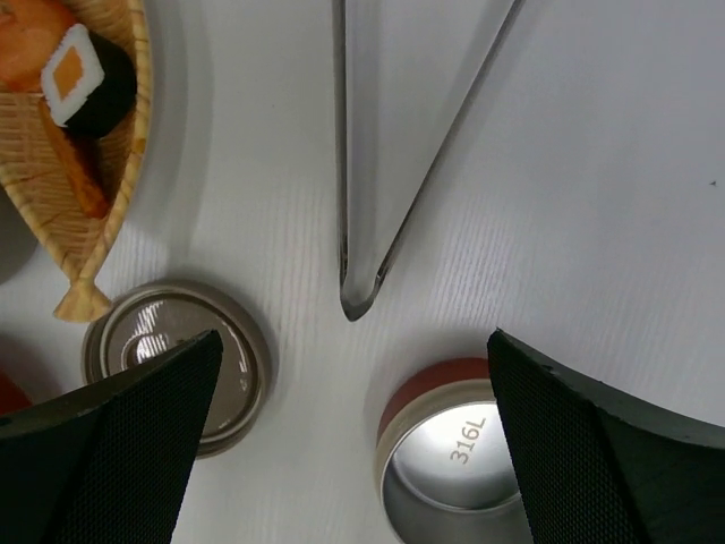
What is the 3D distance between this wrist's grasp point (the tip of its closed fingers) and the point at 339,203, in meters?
0.12

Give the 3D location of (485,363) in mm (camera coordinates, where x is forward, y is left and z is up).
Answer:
(261, -72, -51)

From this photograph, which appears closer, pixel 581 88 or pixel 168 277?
pixel 581 88

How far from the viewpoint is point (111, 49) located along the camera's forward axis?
0.713ft

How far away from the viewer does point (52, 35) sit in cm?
21.8

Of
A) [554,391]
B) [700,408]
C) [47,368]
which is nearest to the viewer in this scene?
[554,391]

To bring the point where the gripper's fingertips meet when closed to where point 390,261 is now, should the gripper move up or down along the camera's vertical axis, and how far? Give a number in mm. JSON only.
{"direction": "up", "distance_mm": 29}

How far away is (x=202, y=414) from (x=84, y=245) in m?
0.15

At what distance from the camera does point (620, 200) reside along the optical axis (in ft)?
0.80

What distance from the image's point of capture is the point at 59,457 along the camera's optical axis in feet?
0.23

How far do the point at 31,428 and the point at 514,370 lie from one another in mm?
112

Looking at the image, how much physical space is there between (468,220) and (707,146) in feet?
0.43

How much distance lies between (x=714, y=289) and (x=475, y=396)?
0.15 m

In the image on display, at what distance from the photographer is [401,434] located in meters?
0.23

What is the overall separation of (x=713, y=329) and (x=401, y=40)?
0.24 metres

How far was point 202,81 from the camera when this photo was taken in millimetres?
243

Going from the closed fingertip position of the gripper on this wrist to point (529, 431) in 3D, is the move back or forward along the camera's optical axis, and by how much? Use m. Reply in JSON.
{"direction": "back", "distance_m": 0.034}

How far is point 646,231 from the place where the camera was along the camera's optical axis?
24.5 centimetres

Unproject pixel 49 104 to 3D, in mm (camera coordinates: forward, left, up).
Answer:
(220, 157, 86)

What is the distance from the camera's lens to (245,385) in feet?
0.90

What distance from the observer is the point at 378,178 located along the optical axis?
24.9 cm

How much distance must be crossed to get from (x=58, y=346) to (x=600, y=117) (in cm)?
35.4

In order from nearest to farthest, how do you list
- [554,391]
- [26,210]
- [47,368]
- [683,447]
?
[683,447] < [554,391] < [26,210] < [47,368]

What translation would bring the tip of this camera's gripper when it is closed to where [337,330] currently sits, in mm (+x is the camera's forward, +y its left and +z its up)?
(123, 12, -13)

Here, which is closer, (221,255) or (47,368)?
(221,255)

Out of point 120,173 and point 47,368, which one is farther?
point 47,368

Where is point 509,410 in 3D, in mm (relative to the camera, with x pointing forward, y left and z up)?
(130, -43, -40)
